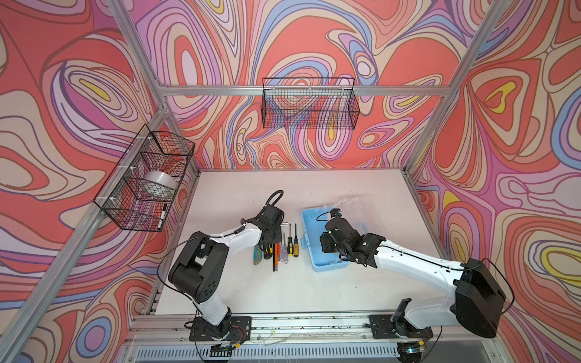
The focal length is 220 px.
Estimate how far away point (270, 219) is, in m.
0.751
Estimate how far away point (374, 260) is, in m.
0.570
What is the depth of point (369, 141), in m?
1.151
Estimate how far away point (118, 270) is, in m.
0.711
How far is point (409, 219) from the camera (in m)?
1.046
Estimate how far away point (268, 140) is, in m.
1.140
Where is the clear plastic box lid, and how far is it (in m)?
(356, 211), 0.958 m
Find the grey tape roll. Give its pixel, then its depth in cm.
(157, 184), 70.7 cm
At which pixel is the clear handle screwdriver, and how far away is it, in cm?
(284, 250), 92.5 cm
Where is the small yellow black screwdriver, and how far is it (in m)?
(290, 239), 0.957 m
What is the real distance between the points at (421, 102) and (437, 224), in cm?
56.0
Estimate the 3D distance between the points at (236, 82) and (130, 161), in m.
0.502
